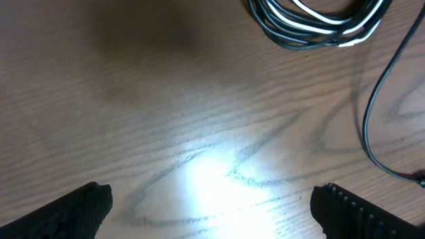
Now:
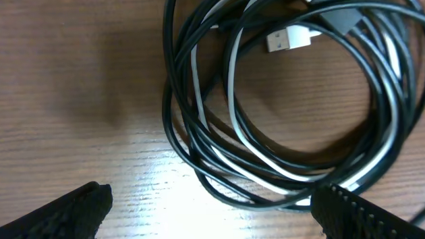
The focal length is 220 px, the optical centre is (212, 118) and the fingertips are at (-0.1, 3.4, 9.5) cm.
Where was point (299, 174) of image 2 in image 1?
[335, 20]
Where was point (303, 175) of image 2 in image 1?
[338, 20]
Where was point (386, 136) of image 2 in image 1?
out of view
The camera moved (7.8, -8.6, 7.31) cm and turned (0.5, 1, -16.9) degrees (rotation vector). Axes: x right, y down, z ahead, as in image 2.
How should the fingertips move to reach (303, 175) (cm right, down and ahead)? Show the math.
Match in image 1: (338, 20)
Lens distortion: small
Without the rotation = (338, 20) rotated by (-0.5, -1, 16.9) degrees = (355, 63)
Shift in y = 63 - 175 = -112 px
Pixels from centre = 63 - 118 = -55 px
Depth = (focal length · move down - pixels from centre · move ahead) / shift = (220 · (-8.6) - (-55) · 7.31) / (-112) = (-1892 - (-402.05)) / (-112) = -1489.95 / (-112) = 13.3 cm
Right of the camera = (x - centre x) · depth / focal length = (303 - 212) · 13.3 / 220 = 5.5 cm
Down from the camera = (y - centre y) · depth / focal length = (175 - 118) · 13.3 / 220 = 3.4 cm
Offset = (right, down, depth) - fingertips = (5.5, 3.4, 13.3) - (-0.1, 3.4, 9.5) = (5.6, 0.0, 3.8) cm
Would closing now pinch that exact spot? no
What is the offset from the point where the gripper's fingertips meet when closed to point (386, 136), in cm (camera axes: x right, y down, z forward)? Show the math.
Match in image 1: out of view, so can't triangulate
Depth ≈ 13.9 cm
Right of the camera = (x - centre x) · depth / focal length = (386 - 212) · 13.9 / 220 = 11.0 cm
Down from the camera = (y - centre y) · depth / focal length = (136 - 118) · 13.9 / 220 = 1.1 cm
Offset = (right, down, depth) - fingertips = (11.0, 1.1, 13.9) - (-0.1, 3.4, 9.5) = (11.1, -2.3, 4.4) cm
Would closing now pinch that exact spot? no
